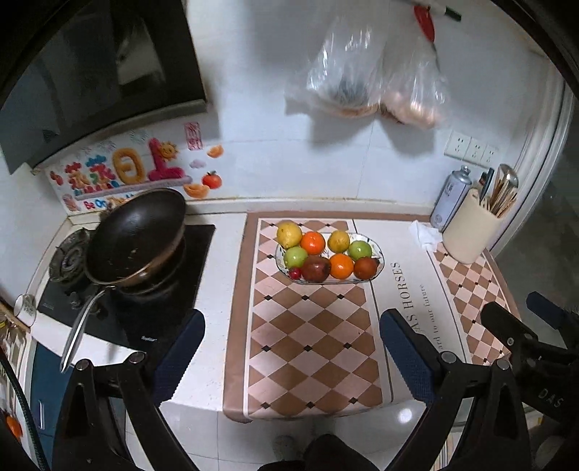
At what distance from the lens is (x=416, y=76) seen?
0.305 metres

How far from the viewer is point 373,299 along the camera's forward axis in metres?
0.487

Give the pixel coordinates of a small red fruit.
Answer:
(295, 274)

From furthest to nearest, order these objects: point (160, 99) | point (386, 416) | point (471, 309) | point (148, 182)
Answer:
point (386, 416), point (148, 182), point (471, 309), point (160, 99)

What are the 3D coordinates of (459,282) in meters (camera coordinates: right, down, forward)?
(0.498, 0.107, 0.515)

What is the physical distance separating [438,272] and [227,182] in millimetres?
671

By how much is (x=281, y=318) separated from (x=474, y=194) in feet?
2.130

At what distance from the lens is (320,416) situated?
0.324m

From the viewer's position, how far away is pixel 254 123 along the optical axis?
48.1 cm

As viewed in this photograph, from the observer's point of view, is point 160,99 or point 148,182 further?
point 148,182

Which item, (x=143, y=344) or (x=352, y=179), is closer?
(x=143, y=344)

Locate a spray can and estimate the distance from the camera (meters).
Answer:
(451, 198), 0.562 meters

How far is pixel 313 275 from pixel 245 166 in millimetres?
349

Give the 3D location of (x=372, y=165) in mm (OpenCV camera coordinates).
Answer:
(235, -231, 579)

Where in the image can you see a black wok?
[136,236]

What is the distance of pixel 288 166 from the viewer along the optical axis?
0.584 metres

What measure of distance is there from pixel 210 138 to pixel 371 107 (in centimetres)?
40.5

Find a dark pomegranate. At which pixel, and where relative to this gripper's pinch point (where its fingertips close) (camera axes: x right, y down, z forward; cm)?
(316,268), offset (5.2, 1.2, 32.9)

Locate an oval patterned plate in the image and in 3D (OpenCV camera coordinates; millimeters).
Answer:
(376, 250), at (226, 12, 557)

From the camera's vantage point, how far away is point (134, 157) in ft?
1.659

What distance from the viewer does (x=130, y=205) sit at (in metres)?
0.503

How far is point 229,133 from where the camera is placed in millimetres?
497
